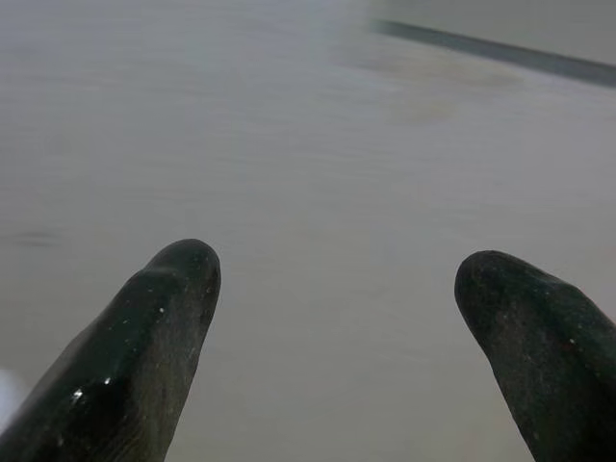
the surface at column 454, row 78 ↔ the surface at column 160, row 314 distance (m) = 0.246
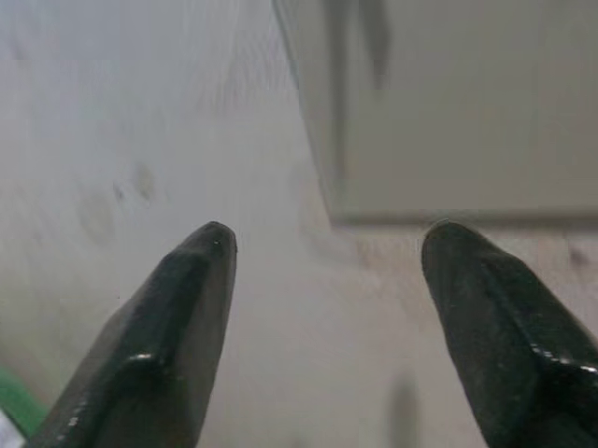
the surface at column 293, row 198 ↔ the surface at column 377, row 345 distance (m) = 0.088
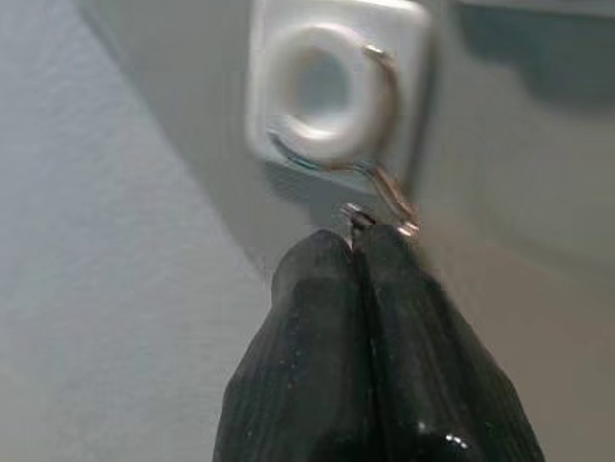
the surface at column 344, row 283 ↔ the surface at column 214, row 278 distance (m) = 0.108
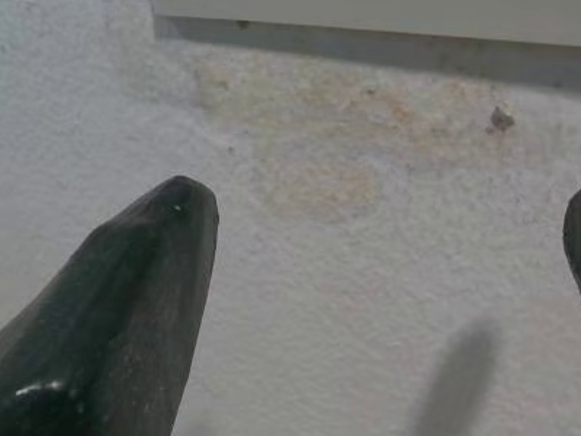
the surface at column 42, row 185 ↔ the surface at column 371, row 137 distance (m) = 0.136
